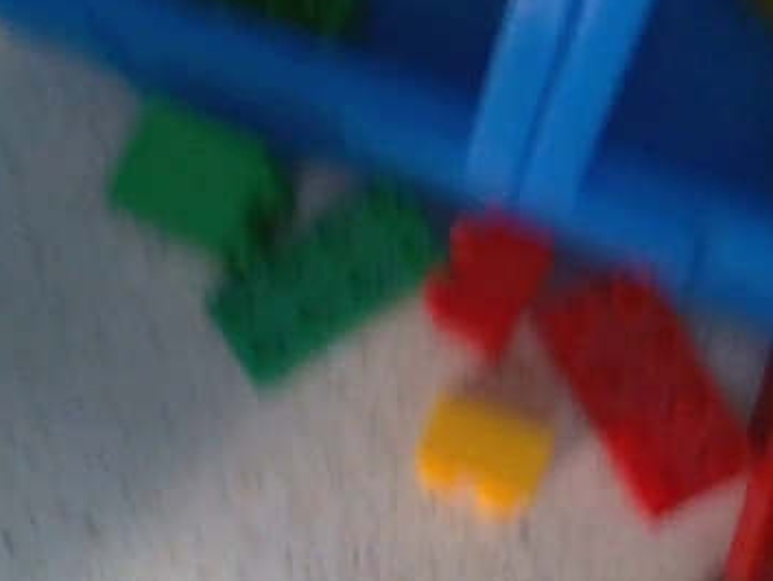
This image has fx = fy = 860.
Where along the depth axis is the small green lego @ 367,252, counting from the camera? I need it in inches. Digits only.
9.0

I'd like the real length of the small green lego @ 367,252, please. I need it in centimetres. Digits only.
6.3

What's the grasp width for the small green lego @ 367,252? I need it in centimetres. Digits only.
2.8

